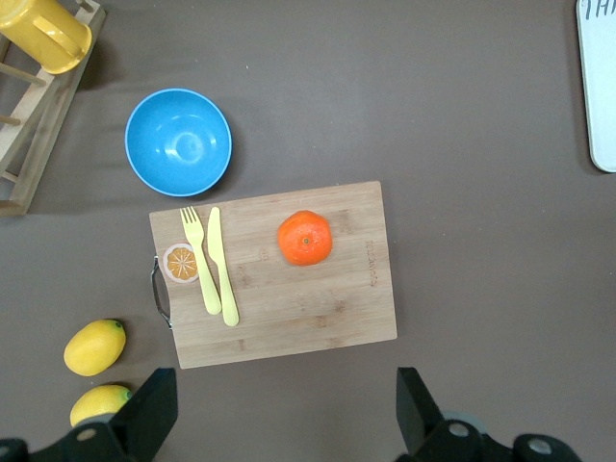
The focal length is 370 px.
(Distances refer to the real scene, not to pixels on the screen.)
- direct distance pixel (266,192)–pixel (242,349): 9.3 in
- viewer distance to pixel (163,251): 20.8 in
- nearer the camera, pixel (129,428) or pixel (232,187): Pixel (129,428)
